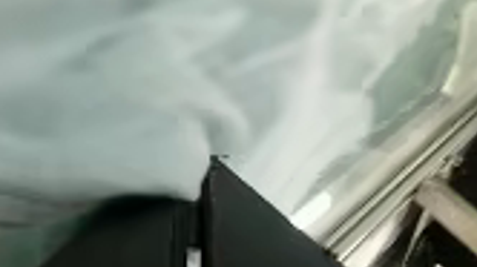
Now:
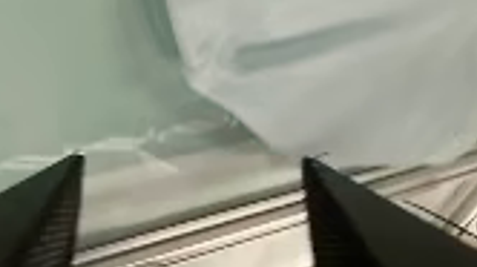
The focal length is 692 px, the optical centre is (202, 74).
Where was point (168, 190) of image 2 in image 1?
out of view
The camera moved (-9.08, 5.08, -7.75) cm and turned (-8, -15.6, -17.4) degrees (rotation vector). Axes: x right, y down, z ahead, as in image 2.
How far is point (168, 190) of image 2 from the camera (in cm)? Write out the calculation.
Same point in image 1: out of view, so can't triangulate
Depth ~ 32.7 cm
